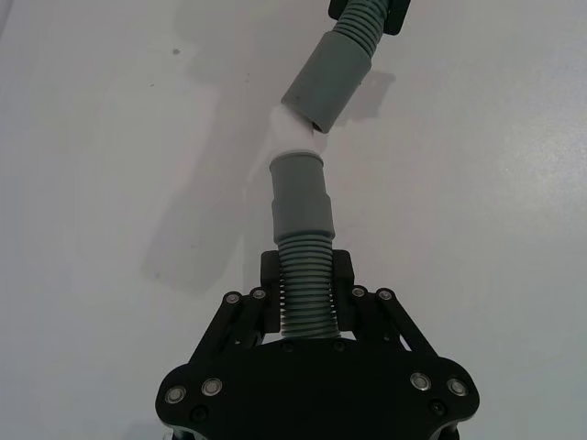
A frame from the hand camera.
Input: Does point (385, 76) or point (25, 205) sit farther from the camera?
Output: Point (385, 76).
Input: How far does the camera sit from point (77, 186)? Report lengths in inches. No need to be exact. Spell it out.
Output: Ten inches.
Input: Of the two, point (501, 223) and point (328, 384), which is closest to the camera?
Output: Point (328, 384).
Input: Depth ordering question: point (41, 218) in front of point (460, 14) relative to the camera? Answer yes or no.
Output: Yes.
